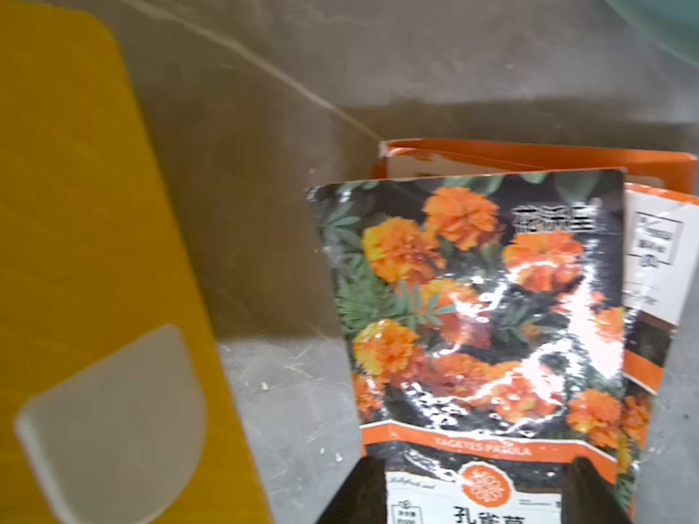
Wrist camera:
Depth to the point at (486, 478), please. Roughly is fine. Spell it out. seven inches
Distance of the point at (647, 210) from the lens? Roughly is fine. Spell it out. five inches
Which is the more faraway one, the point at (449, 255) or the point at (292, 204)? the point at (292, 204)
